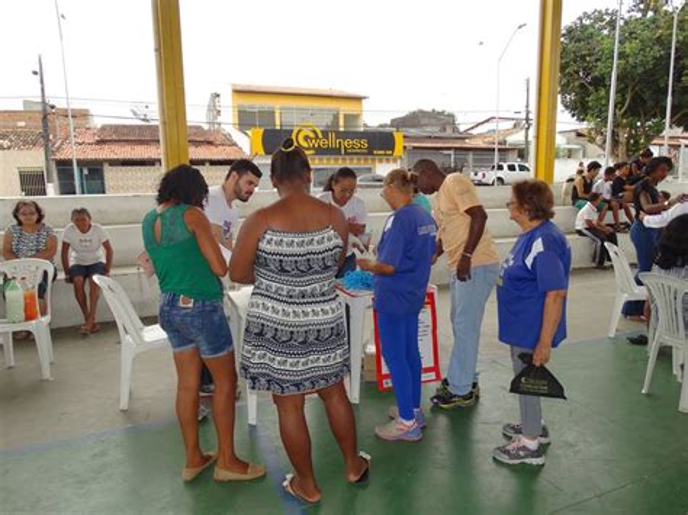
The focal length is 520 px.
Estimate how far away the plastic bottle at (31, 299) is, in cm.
378.5
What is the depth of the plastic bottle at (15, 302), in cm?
369.3
